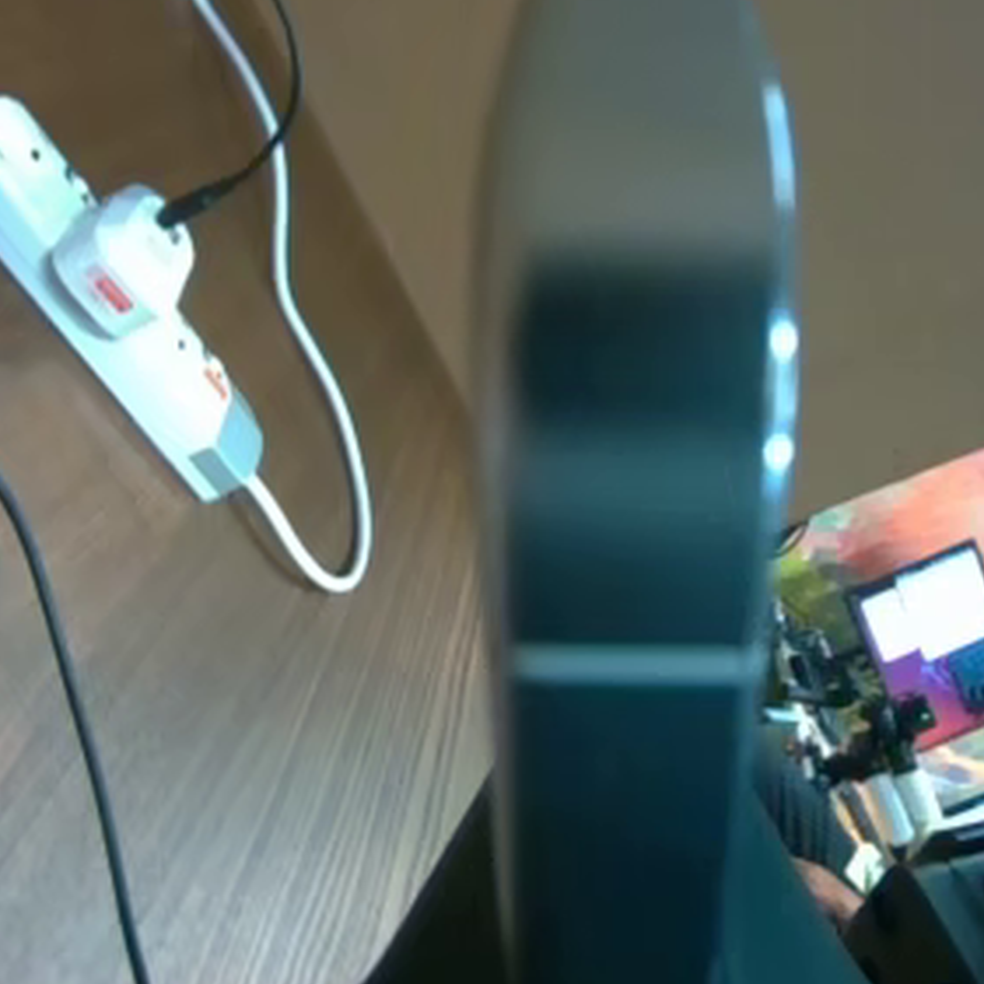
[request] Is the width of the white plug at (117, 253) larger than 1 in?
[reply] yes
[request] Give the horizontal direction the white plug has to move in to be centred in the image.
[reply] right
